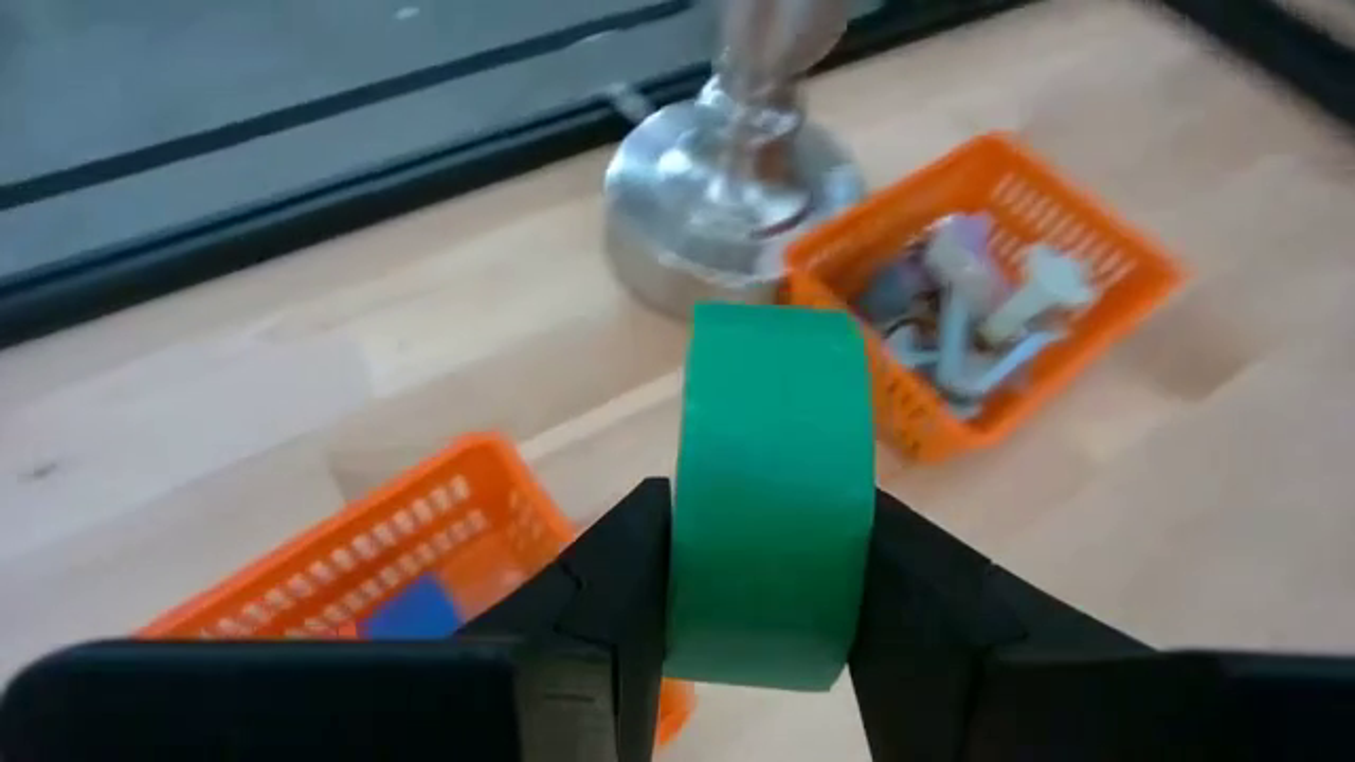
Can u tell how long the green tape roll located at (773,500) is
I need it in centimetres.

I make the green tape roll located at (773,500) about 5.2 cm.

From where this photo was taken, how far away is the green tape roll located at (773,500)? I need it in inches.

Estimated at 3.2 in.

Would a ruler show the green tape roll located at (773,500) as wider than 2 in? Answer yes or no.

no

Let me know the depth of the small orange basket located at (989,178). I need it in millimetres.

The depth is 351 mm.

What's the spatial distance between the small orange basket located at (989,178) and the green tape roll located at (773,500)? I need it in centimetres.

I'd say 32.9 cm.

